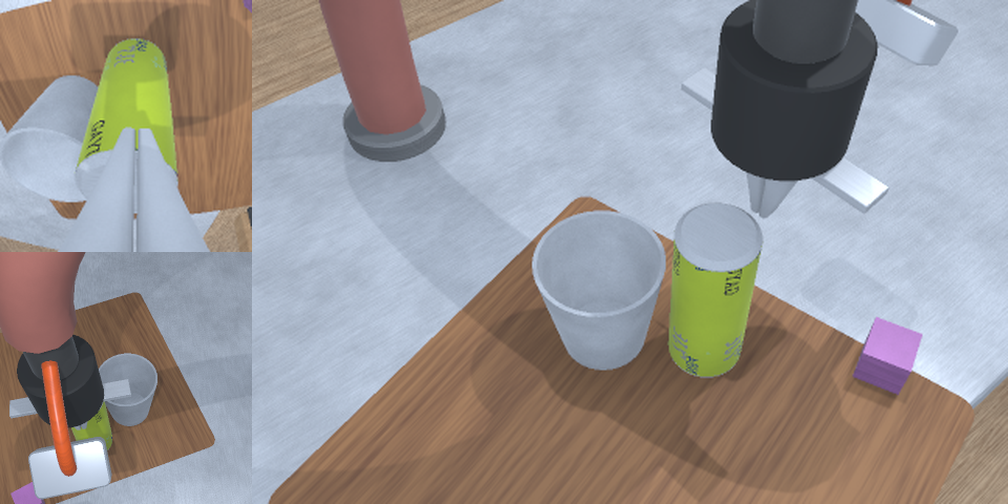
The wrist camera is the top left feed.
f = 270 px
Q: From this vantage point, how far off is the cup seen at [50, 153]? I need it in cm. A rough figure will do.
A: 25 centimetres.
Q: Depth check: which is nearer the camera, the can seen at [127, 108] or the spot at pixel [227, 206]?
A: The can seen at [127, 108].
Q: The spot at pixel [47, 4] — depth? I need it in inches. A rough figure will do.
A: 8 inches.
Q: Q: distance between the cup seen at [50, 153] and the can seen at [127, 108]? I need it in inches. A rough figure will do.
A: 5 inches.
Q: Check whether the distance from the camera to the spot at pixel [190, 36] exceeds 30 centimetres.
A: No.
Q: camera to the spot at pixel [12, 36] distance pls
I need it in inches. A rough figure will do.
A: 9 inches.
